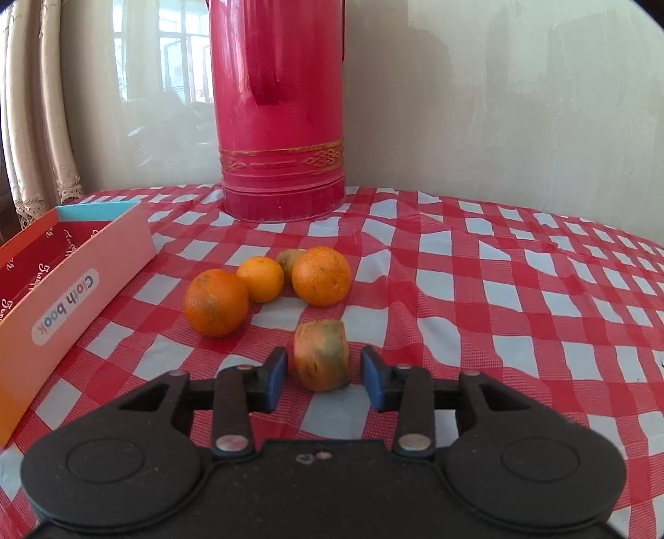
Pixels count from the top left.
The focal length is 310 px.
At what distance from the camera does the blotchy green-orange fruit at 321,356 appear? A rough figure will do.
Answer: 14 centimeters from the camera.
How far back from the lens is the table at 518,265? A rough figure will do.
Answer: Roughly 24 centimeters from the viewpoint.
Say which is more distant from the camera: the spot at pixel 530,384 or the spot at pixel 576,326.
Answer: Farther: the spot at pixel 576,326
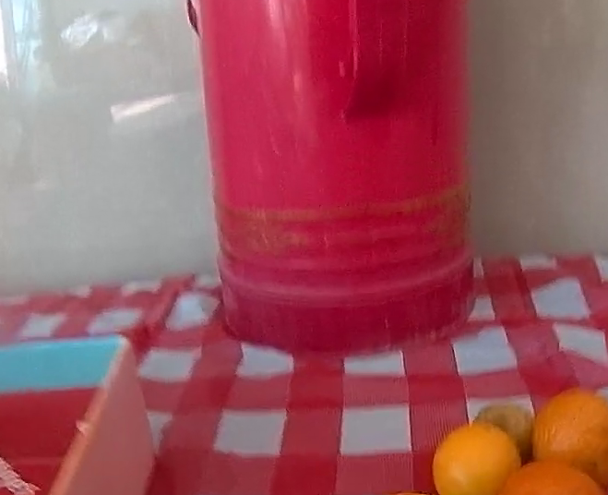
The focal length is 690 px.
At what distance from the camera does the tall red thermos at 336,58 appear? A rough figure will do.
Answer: 31 centimeters from the camera.
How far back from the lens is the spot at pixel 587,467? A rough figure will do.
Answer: Roughly 22 centimeters from the viewpoint.
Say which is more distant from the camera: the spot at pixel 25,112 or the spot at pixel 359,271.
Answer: Farther: the spot at pixel 25,112
